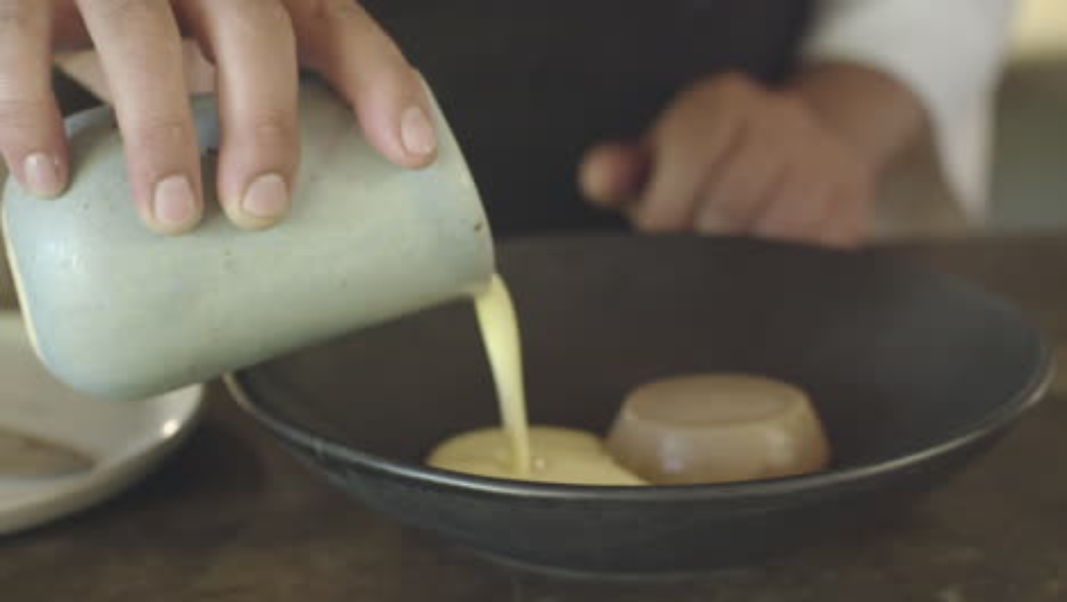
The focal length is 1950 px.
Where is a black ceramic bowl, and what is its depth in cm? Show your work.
Pixel: (648, 327)
Endpoints: (265, 422), (1045, 361)
Apparent size = sqrt((1045 - 265)^2 + (422 - 361)^2) = 782 px
Actual size: about 23.5 cm
Distance from the camera = focal length * actual size / apparent size = 1950 * 23.5 / 782 = 58.6 cm
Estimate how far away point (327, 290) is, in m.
0.482
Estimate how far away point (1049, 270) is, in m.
0.727
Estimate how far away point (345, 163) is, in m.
0.483
